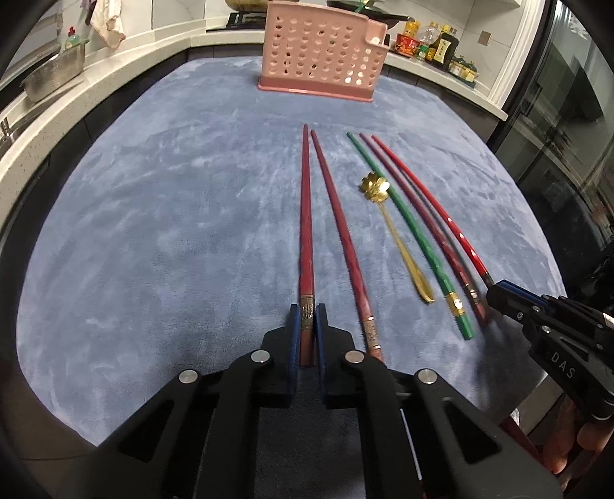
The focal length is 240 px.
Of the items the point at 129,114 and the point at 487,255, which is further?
the point at 129,114

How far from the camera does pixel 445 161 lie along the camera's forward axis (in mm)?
267

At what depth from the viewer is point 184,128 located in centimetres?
21.6

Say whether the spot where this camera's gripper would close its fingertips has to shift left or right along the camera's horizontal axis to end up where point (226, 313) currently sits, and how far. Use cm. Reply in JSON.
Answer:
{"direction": "left", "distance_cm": 4.6}

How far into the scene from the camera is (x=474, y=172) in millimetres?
276

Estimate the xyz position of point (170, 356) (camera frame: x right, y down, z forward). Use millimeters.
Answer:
(-77, 61, 107)

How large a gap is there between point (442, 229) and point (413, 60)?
89.8cm

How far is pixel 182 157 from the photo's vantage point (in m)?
0.190

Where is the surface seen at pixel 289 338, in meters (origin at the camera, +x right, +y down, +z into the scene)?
(-0.007, 0.035, 0.089)

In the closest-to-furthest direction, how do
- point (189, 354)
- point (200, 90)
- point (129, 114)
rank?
point (189, 354) < point (129, 114) < point (200, 90)

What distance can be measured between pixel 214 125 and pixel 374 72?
25.3 cm

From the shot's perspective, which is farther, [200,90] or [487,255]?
[200,90]

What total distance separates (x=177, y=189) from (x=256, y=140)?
94 mm

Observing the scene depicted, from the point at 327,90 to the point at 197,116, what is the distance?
0.195 metres

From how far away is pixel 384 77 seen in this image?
0.460 meters

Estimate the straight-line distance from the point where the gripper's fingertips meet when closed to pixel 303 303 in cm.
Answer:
0.7

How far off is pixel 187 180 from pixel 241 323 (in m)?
0.128

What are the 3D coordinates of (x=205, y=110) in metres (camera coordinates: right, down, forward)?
(-0.129, -0.176, 0.242)

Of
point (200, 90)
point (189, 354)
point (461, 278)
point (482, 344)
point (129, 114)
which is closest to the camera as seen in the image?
point (189, 354)

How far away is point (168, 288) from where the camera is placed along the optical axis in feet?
0.418

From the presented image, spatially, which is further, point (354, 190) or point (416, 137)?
point (416, 137)

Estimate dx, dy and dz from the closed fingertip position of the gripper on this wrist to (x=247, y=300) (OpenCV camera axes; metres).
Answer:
(-0.035, -0.004, 0.003)

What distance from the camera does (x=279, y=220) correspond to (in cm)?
16.8

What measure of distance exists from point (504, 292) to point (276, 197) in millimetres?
194

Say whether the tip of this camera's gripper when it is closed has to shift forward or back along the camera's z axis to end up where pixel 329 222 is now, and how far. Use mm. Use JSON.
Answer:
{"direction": "forward", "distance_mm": 44}

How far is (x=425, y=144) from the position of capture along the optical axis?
0.921ft

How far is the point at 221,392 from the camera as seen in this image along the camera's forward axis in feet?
0.179
